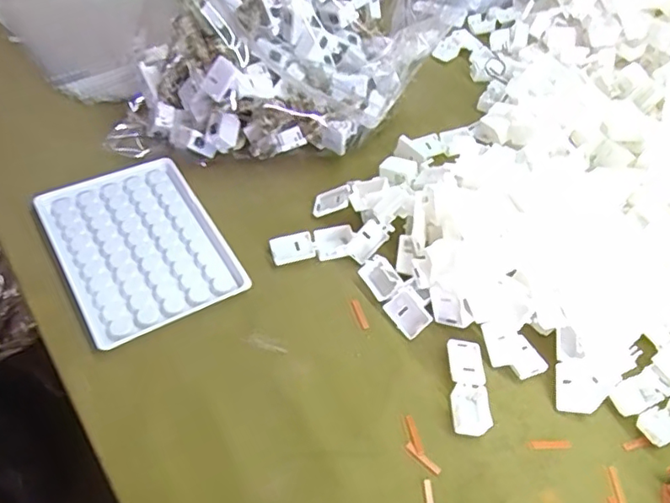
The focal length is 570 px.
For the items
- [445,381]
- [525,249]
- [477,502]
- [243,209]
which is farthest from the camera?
[243,209]

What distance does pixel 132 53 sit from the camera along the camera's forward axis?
445 mm

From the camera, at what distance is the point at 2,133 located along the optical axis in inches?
17.38

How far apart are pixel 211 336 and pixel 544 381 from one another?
19.8cm

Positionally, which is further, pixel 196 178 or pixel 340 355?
pixel 196 178

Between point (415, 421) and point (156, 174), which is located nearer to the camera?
point (415, 421)

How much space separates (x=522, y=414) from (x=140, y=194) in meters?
0.282

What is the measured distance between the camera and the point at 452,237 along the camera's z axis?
0.349 m

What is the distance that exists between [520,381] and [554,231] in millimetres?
108

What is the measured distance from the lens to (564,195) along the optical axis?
1.330 feet

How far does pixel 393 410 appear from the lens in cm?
31.3

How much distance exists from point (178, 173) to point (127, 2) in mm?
233

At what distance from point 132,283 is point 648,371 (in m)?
0.316

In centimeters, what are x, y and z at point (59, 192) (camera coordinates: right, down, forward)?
(-18.3, -3.9, 37.6)

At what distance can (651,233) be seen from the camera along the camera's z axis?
395 mm

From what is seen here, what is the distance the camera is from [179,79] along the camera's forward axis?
1.351 ft

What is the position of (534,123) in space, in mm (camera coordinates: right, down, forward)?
(160, -102, 453)

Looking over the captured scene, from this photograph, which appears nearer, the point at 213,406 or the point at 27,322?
the point at 213,406

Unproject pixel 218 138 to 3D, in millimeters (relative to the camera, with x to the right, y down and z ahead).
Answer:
(-81, -78, 392)

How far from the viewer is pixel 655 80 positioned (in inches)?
18.51

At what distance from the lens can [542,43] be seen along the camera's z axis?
528mm

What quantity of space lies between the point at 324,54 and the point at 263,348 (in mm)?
226

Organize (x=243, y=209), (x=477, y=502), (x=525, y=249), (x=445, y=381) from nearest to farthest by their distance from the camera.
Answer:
(x=477, y=502)
(x=445, y=381)
(x=525, y=249)
(x=243, y=209)
